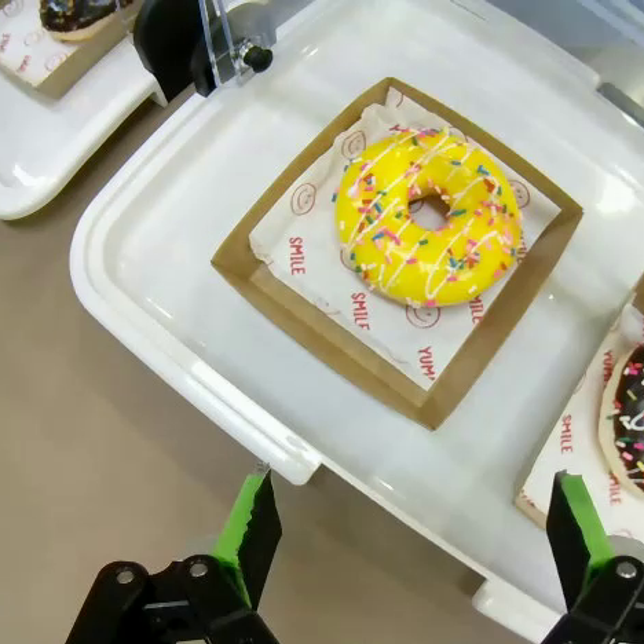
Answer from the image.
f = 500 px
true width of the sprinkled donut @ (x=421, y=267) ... 0.090 m
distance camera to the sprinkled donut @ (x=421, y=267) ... 0.224 m
